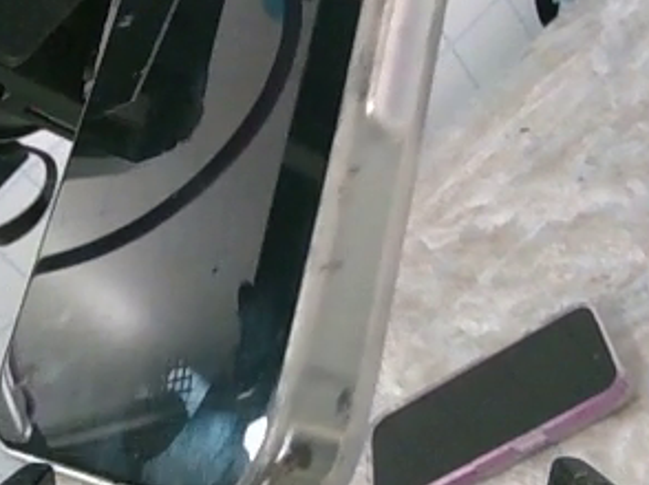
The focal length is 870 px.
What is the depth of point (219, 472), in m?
0.08
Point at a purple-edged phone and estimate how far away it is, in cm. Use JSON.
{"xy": [548, 386], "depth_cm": 43.7}
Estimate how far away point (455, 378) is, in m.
0.49
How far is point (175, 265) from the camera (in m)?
0.11
